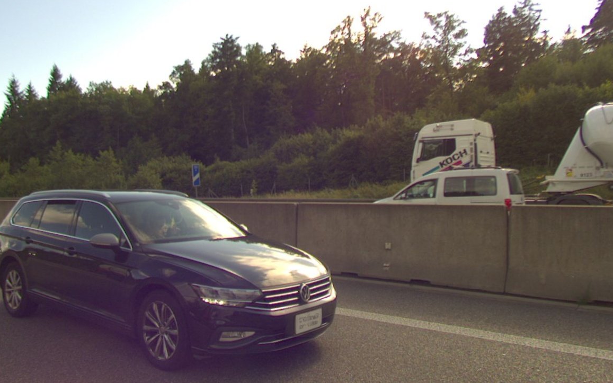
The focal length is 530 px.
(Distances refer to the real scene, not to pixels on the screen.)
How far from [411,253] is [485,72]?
56.5 meters

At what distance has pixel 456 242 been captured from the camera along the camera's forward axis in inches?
312

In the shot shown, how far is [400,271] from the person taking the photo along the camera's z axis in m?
8.28

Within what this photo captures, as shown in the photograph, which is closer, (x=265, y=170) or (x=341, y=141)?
(x=341, y=141)

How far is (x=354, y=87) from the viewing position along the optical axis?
80.3 metres

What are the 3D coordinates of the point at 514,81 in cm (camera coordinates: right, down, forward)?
(2135, -1121, 5797)

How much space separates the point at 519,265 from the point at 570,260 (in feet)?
2.00

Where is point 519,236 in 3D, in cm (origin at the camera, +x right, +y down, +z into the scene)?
(280, 58, 746)

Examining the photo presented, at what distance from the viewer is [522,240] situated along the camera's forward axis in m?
7.44

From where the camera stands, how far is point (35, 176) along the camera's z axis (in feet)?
190

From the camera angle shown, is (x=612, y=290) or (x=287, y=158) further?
(x=287, y=158)

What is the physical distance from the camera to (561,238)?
23.5ft

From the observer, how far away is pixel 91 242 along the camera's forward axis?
186 inches

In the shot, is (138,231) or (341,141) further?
(341,141)

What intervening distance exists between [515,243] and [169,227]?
462 centimetres

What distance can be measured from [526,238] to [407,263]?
1693mm

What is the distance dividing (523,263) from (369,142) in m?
35.2

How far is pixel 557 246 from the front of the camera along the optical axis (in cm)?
719

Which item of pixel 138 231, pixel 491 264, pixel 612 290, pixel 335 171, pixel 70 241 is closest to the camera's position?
pixel 70 241

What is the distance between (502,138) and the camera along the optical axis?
17.8 m

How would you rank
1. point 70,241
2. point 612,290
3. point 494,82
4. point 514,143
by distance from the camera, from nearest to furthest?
point 70,241, point 612,290, point 514,143, point 494,82

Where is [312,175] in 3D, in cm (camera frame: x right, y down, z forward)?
(42, -138, 4518)

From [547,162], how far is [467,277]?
12.1 m
